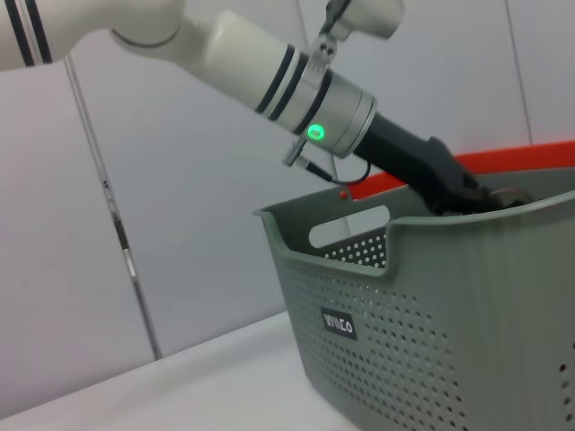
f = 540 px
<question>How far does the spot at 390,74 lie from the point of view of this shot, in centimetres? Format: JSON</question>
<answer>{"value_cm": 73.5}</answer>
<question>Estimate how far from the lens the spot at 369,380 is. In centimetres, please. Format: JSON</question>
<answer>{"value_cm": 43.3}</answer>
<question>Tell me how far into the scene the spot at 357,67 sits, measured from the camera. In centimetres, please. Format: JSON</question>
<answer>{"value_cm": 79.2}</answer>
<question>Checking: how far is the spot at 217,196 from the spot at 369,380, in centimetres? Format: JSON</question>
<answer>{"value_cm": 48.2}</answer>
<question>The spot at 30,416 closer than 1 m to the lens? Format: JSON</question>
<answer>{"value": true}</answer>
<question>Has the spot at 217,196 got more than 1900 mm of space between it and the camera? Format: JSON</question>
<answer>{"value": false}</answer>
